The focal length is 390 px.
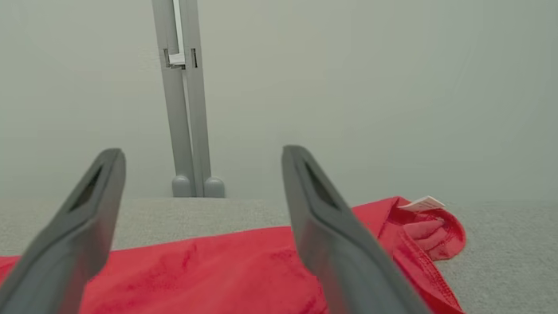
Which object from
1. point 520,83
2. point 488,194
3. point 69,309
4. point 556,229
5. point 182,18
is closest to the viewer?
point 69,309

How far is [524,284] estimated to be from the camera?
1.185 ft

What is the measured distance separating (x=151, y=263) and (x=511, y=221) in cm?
35.8

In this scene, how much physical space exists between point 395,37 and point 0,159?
0.836m

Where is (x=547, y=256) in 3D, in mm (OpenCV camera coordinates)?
(228, 85, 399)

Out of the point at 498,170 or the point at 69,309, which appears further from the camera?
the point at 498,170

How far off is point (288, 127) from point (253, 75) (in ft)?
0.395

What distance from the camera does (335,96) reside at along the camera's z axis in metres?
0.732

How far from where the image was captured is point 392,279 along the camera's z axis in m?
0.077

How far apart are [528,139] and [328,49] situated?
380 mm

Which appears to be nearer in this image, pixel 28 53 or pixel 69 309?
pixel 69 309

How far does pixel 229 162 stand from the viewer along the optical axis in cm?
78.4

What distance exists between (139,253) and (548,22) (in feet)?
2.335

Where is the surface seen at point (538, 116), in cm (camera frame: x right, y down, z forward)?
(42.9, -7.0, 76.0)

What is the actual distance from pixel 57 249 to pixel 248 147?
2.297 feet

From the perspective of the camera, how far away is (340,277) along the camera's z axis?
0.257 feet

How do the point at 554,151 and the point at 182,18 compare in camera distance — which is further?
the point at 554,151

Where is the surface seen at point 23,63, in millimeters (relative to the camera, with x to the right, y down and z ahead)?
(-506, -186, 691)

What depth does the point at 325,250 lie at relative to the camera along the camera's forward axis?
0.281 feet

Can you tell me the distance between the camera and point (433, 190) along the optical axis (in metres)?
0.810

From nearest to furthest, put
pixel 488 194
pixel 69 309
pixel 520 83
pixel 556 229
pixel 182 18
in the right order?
pixel 69 309 < pixel 556 229 < pixel 182 18 < pixel 520 83 < pixel 488 194

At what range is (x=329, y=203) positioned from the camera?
0.094 meters

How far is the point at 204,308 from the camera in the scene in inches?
10.92
